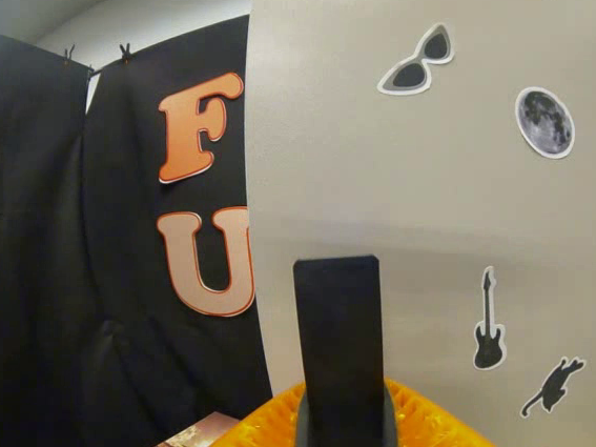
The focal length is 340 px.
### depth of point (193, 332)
~874 mm.

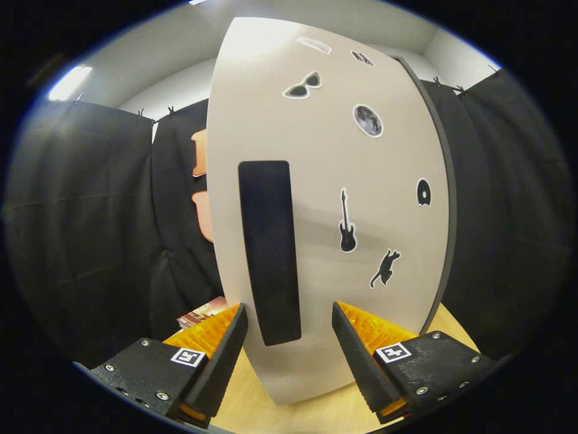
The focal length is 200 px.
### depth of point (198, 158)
~918 mm.

